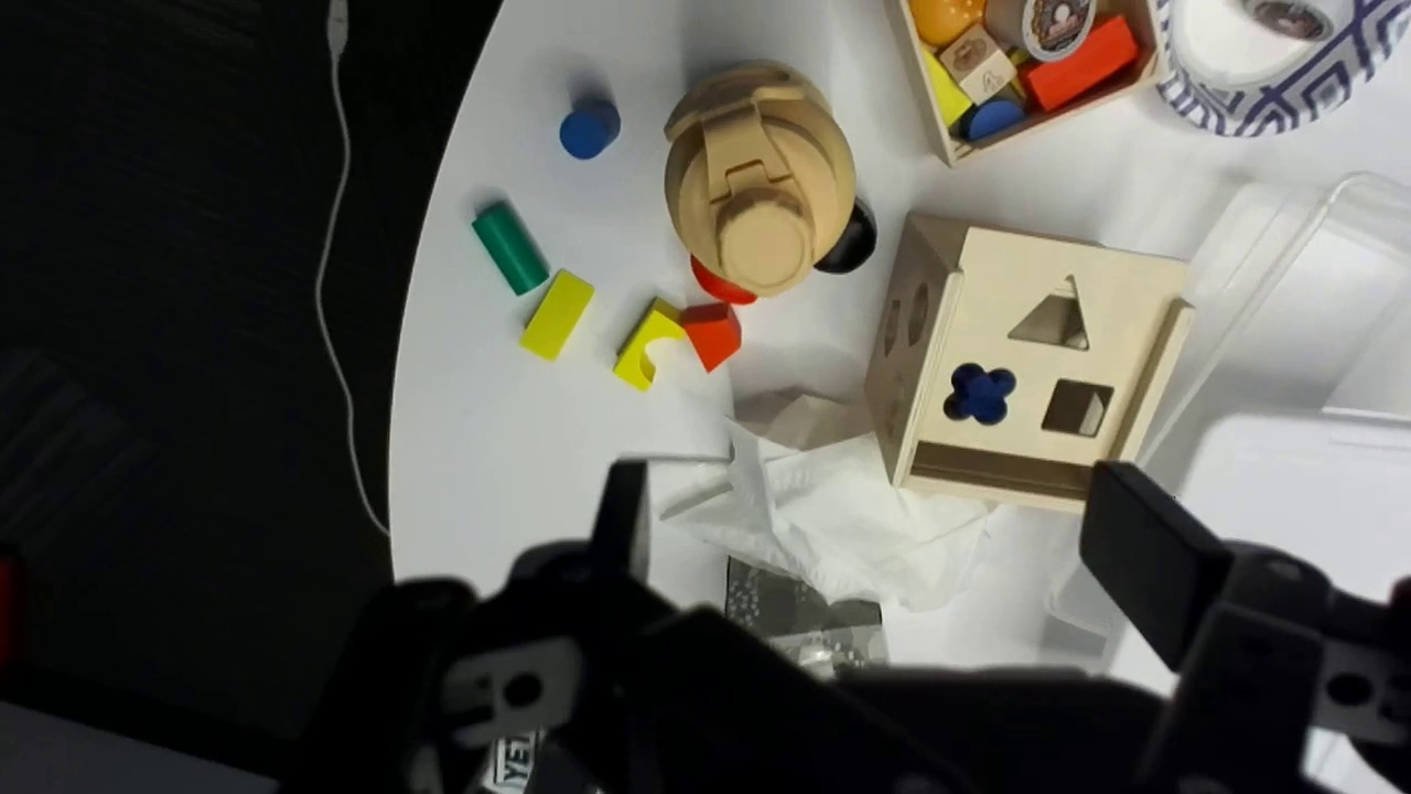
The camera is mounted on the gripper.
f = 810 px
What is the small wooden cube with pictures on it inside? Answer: The small wooden cube is in an open tray with colourful blocks.
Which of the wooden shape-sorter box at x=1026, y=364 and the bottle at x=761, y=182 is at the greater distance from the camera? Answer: the wooden shape-sorter box
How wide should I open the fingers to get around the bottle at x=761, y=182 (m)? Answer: 0.087 m
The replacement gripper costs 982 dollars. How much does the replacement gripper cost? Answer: 982 dollars
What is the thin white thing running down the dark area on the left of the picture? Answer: A white cable
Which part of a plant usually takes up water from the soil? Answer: The roots usually take up water from the soil.
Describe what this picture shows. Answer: A robot gripper is above a white table scattered with colourful toy blocks, a tan bottle, a wooden box with shaped holes and some crumpled white material.
